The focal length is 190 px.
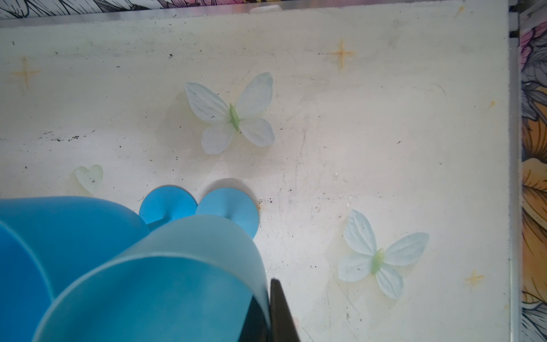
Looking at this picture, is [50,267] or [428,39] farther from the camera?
[428,39]

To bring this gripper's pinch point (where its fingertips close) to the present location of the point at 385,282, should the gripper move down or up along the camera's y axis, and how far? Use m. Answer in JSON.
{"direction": "down", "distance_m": 0.068}

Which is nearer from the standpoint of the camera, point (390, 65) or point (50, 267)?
point (50, 267)

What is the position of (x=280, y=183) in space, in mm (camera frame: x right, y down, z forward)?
(15, 3, 233)

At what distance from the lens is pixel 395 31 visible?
0.228m

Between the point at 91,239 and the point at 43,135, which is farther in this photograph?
the point at 43,135

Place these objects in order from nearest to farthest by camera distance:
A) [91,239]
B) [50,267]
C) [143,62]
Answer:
[50,267] → [91,239] → [143,62]

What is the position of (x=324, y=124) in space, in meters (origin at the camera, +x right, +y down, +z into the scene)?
(0.069, -0.064, 0.231)

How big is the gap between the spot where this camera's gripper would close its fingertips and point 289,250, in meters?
0.148

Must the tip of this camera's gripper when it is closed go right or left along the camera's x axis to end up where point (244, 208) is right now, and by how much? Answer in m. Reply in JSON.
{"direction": "left", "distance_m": 0.027}

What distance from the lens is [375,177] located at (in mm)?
234

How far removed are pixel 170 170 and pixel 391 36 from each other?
304mm

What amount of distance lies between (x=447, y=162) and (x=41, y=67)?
0.500 meters

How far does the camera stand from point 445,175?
0.768 ft

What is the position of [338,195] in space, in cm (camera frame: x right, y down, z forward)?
(8.7, 1.7, 23.4)

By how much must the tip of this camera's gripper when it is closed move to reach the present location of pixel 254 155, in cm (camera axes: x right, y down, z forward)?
(-1.6, -7.9, 13.8)

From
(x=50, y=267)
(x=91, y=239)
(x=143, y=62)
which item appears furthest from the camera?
(x=143, y=62)

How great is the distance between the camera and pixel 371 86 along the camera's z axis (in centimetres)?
23.0

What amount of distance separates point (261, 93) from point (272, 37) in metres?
0.064

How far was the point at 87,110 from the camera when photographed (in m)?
0.230

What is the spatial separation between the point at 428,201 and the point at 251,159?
0.731 ft

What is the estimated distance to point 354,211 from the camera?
9.26 inches

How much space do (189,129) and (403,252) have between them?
0.298m

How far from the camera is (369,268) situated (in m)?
0.238

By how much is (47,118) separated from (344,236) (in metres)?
0.384

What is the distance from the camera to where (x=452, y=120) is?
23.2 cm

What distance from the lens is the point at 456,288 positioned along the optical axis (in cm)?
24.0
